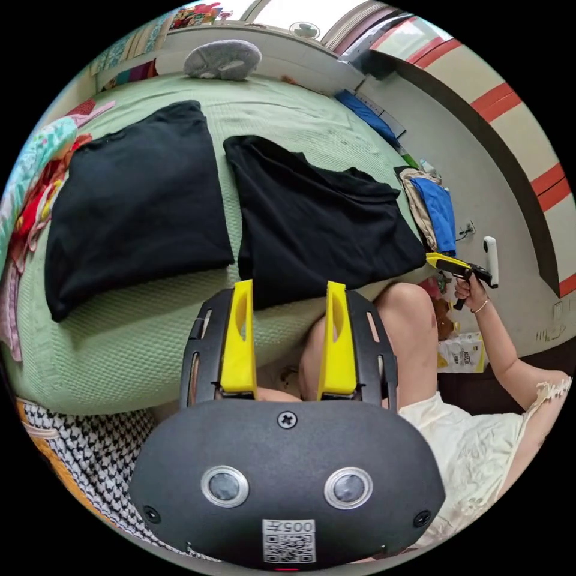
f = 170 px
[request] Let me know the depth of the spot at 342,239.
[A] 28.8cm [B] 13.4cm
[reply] [A] 28.8cm
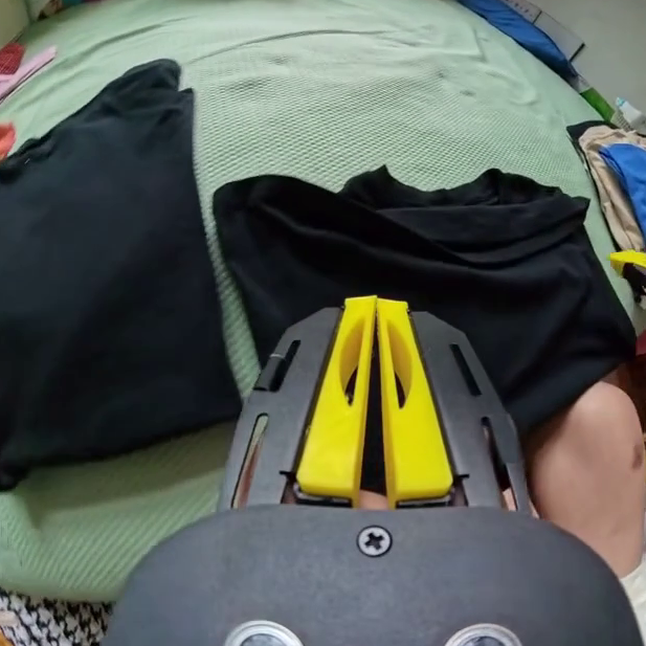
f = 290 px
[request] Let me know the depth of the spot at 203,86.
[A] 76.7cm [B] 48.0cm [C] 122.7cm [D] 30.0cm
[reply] [D] 30.0cm
